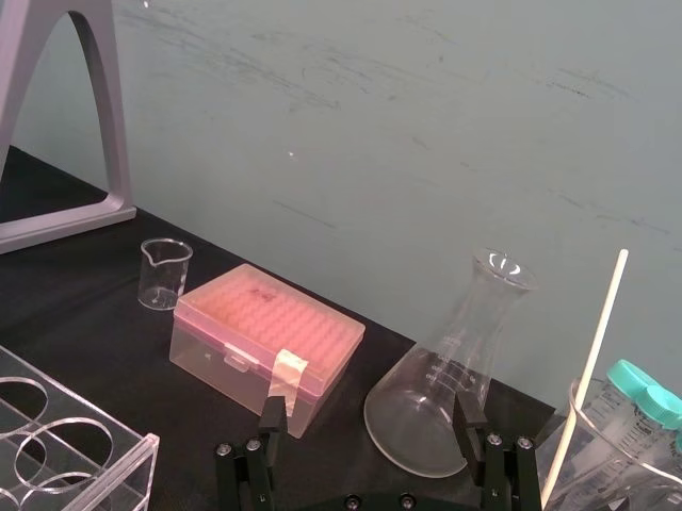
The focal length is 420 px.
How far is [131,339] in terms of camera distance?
1.022 ft

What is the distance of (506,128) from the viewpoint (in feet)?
1.883

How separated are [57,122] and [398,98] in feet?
2.263

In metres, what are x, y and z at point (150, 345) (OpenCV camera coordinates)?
(-0.145, 0.062, 0.312)

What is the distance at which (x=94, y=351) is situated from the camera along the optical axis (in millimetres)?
291

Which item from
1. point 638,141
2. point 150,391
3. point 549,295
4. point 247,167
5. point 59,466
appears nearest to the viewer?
point 59,466

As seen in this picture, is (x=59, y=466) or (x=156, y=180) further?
(x=156, y=180)

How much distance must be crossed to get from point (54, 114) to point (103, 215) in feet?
1.880

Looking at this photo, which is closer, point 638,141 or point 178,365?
point 178,365

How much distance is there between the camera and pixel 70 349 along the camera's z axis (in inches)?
11.22

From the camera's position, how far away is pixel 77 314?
1.034ft

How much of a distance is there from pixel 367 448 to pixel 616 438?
15.5 centimetres

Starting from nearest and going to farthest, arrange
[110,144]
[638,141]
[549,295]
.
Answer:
1. [110,144]
2. [638,141]
3. [549,295]

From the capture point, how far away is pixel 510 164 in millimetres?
587

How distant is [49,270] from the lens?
34.6 cm

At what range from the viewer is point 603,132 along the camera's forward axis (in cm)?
53.9

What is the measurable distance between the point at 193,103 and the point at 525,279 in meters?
0.657

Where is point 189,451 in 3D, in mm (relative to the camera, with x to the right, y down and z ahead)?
(-93, 113, 249)

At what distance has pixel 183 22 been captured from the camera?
67.6 centimetres

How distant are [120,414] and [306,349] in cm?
12.0

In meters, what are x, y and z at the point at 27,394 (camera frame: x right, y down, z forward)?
(-0.189, 0.079, 0.246)

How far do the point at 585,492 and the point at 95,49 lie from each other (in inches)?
18.79

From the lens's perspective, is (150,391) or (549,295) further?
(549,295)
